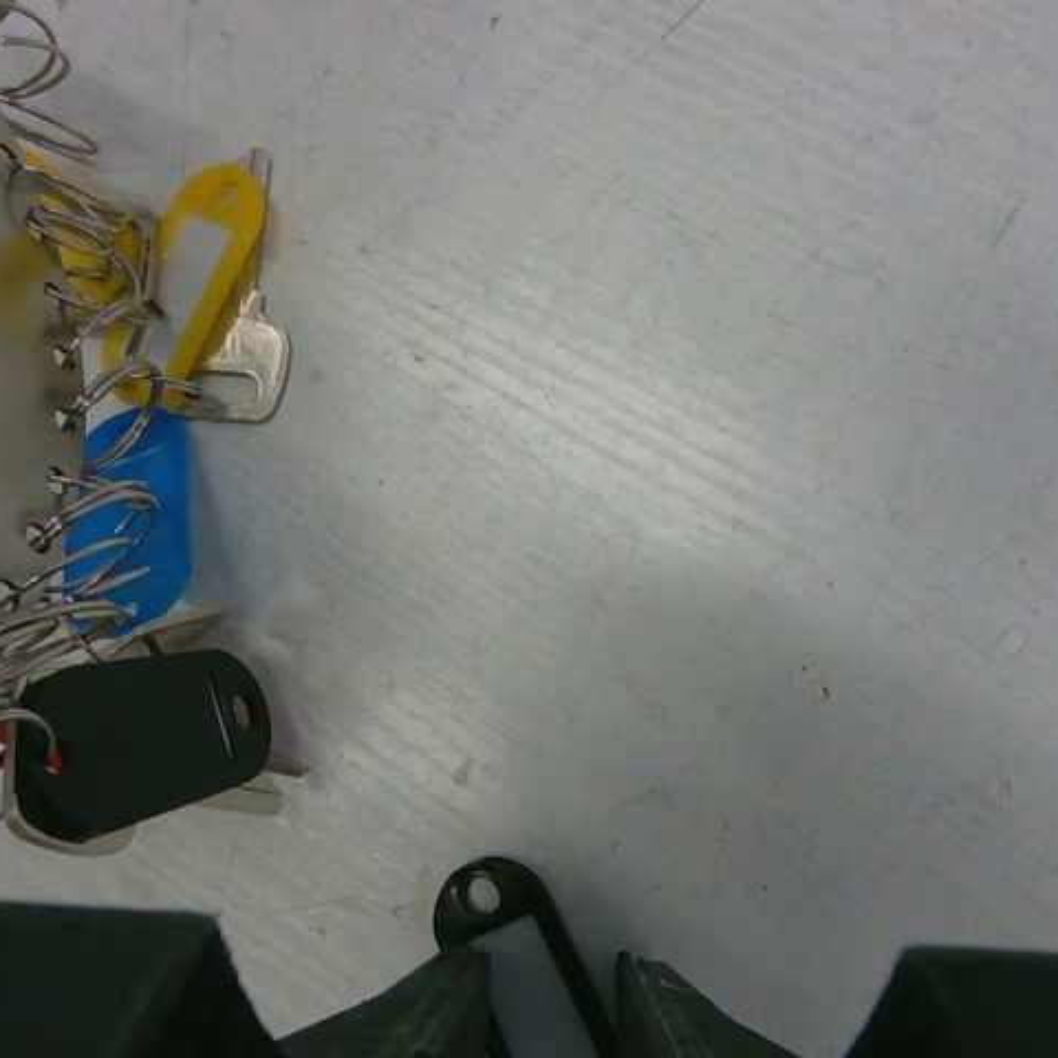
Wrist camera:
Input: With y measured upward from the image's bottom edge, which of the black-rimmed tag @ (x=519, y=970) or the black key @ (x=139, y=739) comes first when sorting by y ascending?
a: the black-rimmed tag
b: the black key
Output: a: the black-rimmed tag
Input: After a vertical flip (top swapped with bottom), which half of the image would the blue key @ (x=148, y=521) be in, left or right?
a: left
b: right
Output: a: left
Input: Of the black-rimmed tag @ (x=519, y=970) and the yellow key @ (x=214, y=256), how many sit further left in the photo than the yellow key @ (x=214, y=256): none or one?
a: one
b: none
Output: b: none
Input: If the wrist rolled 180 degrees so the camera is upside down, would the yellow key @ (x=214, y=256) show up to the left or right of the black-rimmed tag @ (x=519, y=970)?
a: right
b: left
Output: a: right
